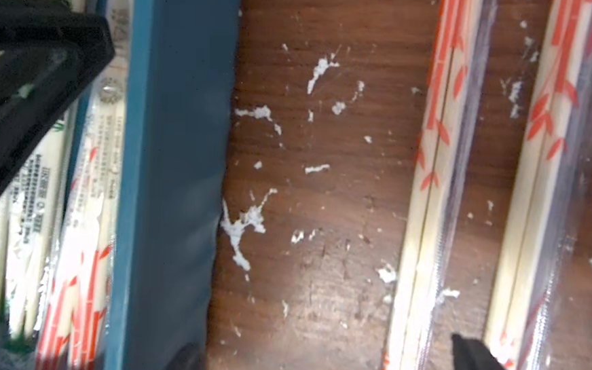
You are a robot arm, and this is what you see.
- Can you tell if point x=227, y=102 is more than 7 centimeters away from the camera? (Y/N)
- Y.
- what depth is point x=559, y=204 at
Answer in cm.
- Around 14.5 centimeters.
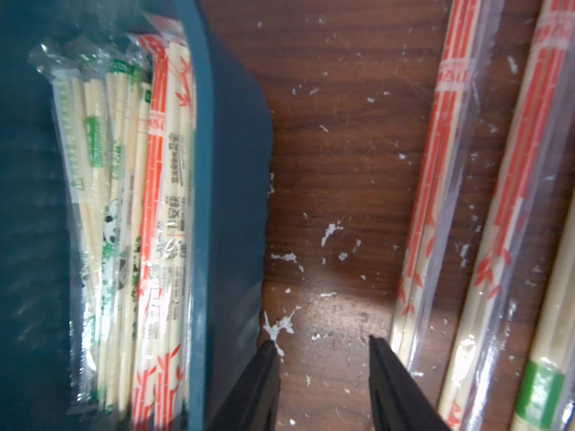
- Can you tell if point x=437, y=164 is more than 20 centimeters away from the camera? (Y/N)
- N.
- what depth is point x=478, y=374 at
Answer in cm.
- Around 11.1 centimeters.
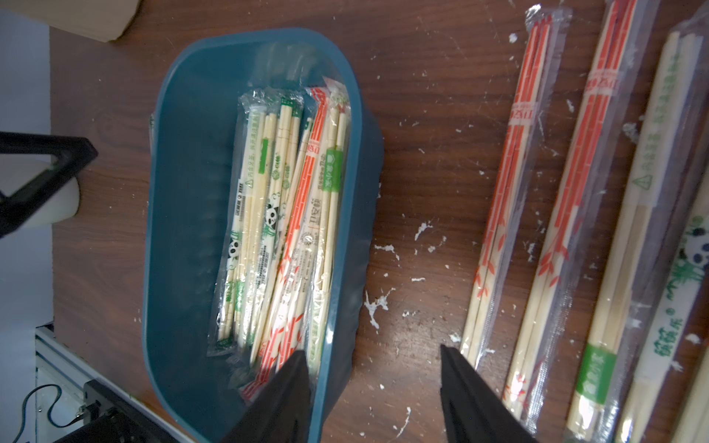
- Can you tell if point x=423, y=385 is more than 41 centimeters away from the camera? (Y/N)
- N.
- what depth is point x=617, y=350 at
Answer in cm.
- Around 13.5 centimeters.
